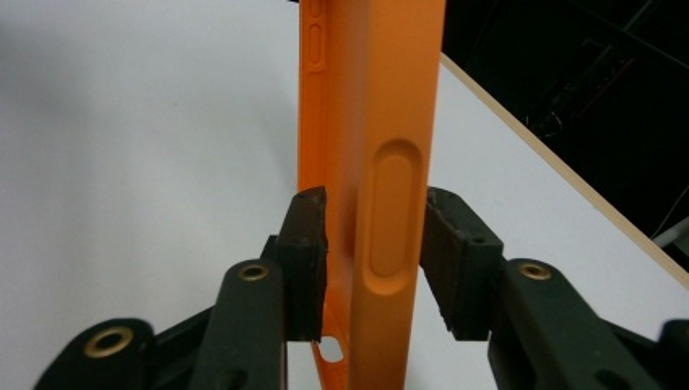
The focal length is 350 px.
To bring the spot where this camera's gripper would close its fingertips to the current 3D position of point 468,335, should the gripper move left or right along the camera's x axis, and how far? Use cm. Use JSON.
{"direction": "right", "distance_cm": 1.8}

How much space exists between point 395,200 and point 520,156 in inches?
15.07

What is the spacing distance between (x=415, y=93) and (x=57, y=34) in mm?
318

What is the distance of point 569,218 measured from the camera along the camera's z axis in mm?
332

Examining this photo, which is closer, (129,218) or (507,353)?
(507,353)

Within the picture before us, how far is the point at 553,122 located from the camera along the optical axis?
179.1 cm

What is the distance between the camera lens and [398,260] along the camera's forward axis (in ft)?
0.206

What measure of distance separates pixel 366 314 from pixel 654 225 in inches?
75.55

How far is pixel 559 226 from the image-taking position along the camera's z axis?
0.315 metres

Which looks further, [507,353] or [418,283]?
[418,283]

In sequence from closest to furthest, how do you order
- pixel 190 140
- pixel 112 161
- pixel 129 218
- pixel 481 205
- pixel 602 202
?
pixel 129 218
pixel 112 161
pixel 190 140
pixel 481 205
pixel 602 202

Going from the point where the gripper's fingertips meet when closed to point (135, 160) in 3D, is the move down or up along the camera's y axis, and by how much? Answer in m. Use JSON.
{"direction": "up", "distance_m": 0.026}

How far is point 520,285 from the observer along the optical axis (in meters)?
0.064

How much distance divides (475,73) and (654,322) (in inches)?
56.76

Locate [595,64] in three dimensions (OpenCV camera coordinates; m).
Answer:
(1.195, -0.618, 1.662)

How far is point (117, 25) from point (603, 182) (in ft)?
5.782

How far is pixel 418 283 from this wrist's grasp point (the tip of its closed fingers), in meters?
0.114

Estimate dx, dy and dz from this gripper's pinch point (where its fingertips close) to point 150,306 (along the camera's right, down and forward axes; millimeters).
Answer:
(-92, 41, 38)

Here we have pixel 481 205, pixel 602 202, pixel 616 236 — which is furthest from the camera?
pixel 602 202

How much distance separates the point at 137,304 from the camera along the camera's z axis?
0.149 meters

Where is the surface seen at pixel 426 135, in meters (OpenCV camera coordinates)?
(0.013, -0.009, 0.057)

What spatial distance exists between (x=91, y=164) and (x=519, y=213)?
1.030 ft

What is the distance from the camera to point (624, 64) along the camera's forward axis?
1607 millimetres

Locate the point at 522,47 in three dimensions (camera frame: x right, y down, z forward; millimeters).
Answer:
(703, -577, 1380)

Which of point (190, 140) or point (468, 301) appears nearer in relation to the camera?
point (468, 301)

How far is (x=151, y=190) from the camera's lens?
0.192 metres

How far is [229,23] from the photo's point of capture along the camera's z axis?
0.370 metres
